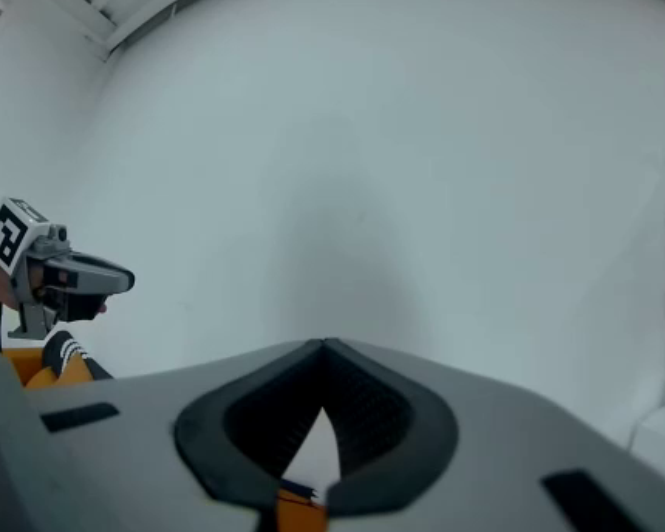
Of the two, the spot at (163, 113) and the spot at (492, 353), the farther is the spot at (163, 113).
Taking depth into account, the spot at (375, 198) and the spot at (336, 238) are 113 mm apart.
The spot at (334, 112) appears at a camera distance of 487 mm.
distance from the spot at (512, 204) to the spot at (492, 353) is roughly 279 mm
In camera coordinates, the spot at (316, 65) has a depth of 513 mm.
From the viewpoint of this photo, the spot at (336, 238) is 468 mm away.
